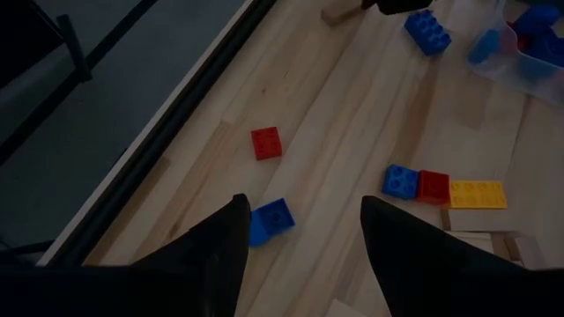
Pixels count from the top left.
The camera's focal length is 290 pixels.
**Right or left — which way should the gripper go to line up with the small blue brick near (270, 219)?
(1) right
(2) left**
(2) left

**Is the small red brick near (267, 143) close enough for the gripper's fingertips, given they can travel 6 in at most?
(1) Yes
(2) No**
(2) No

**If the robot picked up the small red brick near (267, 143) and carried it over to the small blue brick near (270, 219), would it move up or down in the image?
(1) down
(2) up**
(1) down

